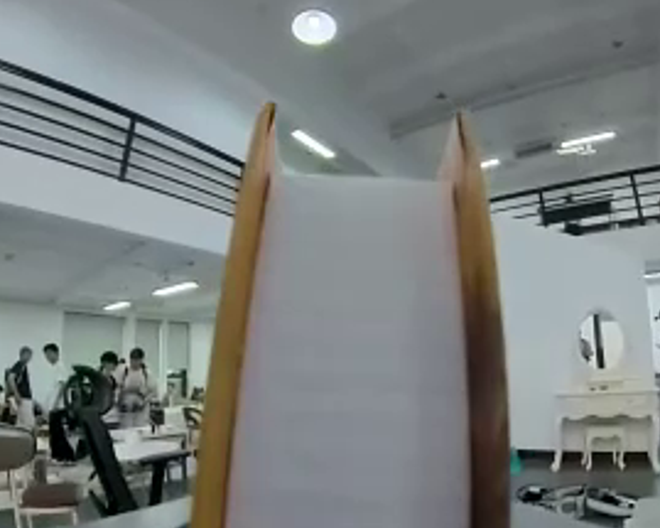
What is the true 3D distance from the spot at pixel column 644, row 406 to the spot at pixel column 594, row 202 (feet)? -> 11.5
In this picture, how far from the camera is the spot at pixel column 594, row 202 (feet)? -> 16.3
Tell me the distance from the camera to the spot at pixel column 263, row 25. Answer in feet. -> 16.9
The spot at pixel column 644, row 406 closer than 16 feet to the lens? -> yes
Which lies at the greater depth: the spot at pixel column 658, row 244 or the spot at pixel column 261, row 28? -> spot at pixel column 261, row 28
